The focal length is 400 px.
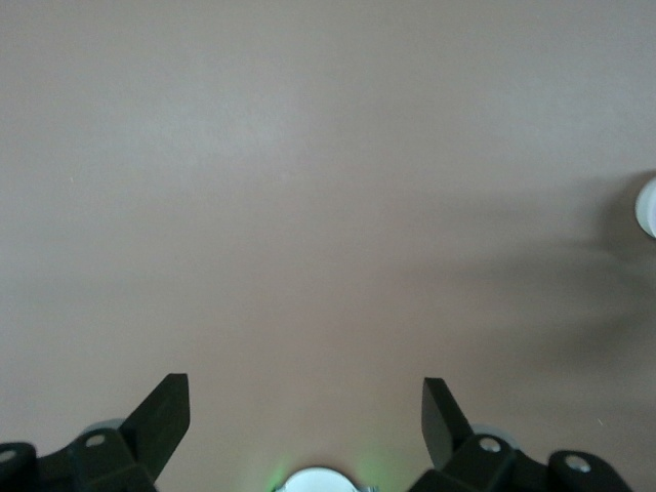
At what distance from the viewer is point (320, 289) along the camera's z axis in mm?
645

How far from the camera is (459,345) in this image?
0.649 m

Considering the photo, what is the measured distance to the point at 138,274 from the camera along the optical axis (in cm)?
66.0

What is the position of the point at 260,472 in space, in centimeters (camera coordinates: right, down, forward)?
(-12.9, 40.6, 72.2)

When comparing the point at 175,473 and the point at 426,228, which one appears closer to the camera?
the point at 426,228

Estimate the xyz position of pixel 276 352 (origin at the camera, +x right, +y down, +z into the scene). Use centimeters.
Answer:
(-9.3, 17.2, 67.2)

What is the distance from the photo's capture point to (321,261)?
636 millimetres

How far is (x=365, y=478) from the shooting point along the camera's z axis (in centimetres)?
71.0

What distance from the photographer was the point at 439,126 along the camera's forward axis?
0.584 metres

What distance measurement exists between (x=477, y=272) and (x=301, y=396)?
0.360m

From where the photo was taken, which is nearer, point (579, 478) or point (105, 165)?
point (579, 478)

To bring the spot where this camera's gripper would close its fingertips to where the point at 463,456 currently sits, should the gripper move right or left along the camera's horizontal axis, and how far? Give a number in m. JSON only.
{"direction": "right", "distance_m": 0.044}

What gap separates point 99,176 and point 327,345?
45.9 cm

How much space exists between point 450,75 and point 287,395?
1.879ft

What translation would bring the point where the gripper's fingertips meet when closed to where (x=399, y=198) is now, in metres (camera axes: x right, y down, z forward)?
(0.114, -0.142, 0.444)

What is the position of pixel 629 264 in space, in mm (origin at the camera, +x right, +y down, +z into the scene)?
(460, 22, 606)

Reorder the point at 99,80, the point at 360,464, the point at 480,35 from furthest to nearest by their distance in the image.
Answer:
1. the point at 360,464
2. the point at 99,80
3. the point at 480,35

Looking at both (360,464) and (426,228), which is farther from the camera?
(360,464)

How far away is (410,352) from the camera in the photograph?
0.656m

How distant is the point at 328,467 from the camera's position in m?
0.711

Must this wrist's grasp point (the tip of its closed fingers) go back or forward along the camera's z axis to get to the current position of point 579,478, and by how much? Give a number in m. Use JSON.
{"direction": "back", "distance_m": 0.074}

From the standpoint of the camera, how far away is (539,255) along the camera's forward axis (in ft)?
2.008

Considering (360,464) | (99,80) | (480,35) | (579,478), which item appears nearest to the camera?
(579,478)

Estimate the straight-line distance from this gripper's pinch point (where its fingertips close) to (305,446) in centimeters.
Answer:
61.3

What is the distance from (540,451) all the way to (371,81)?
67.1cm

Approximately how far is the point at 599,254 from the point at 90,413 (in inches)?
35.77

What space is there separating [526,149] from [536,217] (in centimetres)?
10.4
